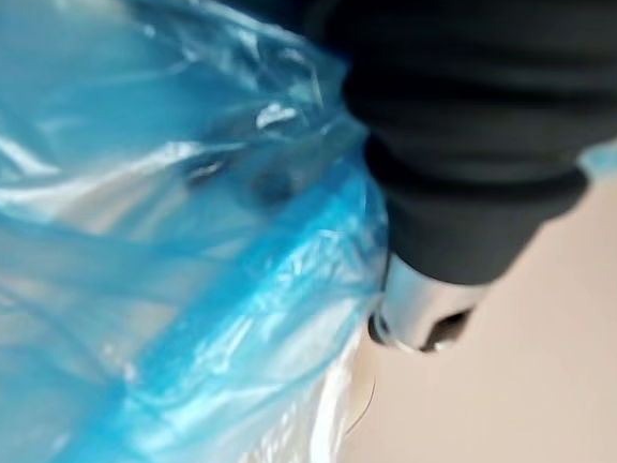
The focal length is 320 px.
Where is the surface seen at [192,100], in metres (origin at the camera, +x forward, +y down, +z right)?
(0.193, -0.077, -0.068)

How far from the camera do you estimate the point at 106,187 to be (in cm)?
18.8

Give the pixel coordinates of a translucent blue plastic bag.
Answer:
(120, 239)

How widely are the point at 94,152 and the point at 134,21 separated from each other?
0.247 feet

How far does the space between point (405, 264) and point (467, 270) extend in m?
0.038

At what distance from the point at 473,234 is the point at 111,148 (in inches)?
8.06

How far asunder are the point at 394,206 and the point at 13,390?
22.9cm

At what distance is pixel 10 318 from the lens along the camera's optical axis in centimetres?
17.9

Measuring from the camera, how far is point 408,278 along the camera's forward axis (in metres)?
0.189

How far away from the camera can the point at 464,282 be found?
0.639 ft

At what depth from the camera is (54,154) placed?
0.181 m

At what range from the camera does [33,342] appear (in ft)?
0.596

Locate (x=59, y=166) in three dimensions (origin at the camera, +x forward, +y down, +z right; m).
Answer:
(0.181, -0.036, -0.138)

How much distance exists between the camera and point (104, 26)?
0.180 metres

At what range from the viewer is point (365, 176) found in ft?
0.583
